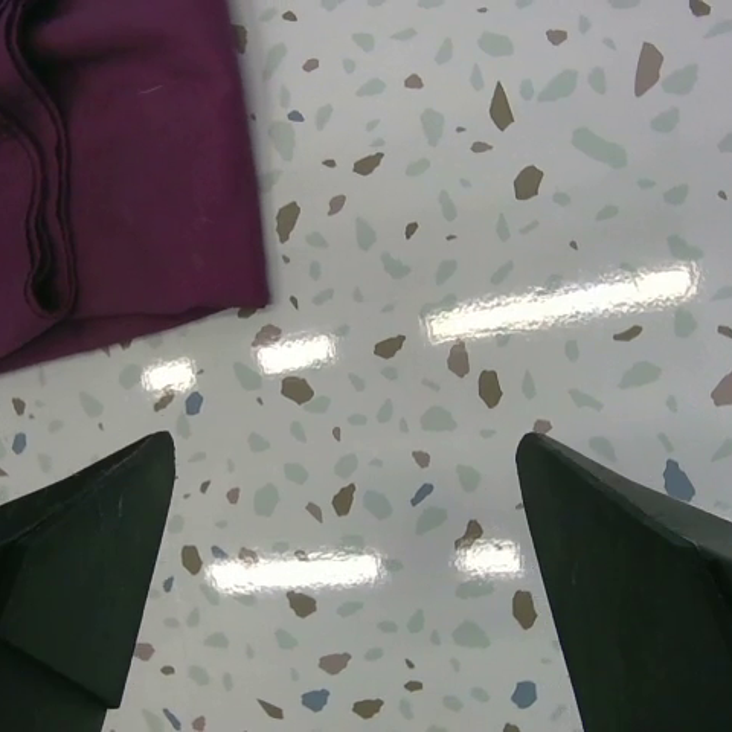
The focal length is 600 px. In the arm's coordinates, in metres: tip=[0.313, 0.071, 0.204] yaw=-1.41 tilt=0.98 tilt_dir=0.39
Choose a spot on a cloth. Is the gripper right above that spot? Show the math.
Cloth: at (61, 144)
Spot straight below the gripper: (460, 430)
Offset right in the picture ≈ -0.245 m
Offset up in the picture ≈ 0.183 m
Picture right, in the arm's axes = (cos(yaw), sin(yaw)) = (cos(-1.41), sin(-1.41)) = (0.160, -0.987)
Picture up, in the arm's axes = (-sin(yaw), cos(yaw)) = (0.987, 0.160)
Move = offset right × picture right + offset up × picture up = -0.245 × (0.160, -0.987) + 0.183 × (0.987, 0.160) = (0.141, 0.271) m
Goal = tip + move = (0.313, 0.071) + (0.141, 0.271) = (0.454, 0.342) m
Distance to move = √(0.141² + 0.271²) = 0.305 m
Lined up (within 0.02 m)? 0.305 ≥ 0.02, so no
